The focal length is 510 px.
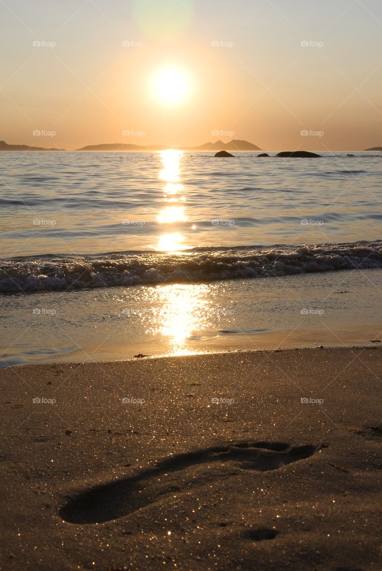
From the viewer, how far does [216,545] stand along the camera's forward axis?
228 cm

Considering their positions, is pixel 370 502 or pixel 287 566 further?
pixel 370 502

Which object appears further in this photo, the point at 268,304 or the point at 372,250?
the point at 372,250

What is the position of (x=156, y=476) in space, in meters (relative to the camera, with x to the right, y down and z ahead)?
(-0.19, 1.07, 2.85)

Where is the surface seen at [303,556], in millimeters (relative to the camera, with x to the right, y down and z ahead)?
(486, 1177, 2215)

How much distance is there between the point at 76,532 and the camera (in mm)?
2402

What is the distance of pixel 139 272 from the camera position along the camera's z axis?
9.61 m

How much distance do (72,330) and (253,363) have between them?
240 centimetres

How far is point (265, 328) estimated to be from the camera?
6098 mm

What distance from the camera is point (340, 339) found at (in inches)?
221

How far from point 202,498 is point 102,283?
21.8ft

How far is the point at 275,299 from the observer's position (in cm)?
758

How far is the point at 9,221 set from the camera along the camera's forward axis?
15734mm

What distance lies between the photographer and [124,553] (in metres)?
2.25

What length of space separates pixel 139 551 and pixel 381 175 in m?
38.0

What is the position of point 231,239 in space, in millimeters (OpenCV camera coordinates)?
(1068, -1208, 13367)

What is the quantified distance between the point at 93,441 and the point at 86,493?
0.56 m

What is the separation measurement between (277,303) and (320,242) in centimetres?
608

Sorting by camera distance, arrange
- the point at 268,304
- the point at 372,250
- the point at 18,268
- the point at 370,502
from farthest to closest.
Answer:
1. the point at 372,250
2. the point at 18,268
3. the point at 268,304
4. the point at 370,502

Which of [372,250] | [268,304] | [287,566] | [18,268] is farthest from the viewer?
[372,250]

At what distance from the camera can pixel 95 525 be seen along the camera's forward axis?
2463mm

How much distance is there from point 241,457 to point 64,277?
6722 mm

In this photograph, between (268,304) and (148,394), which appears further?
(268,304)
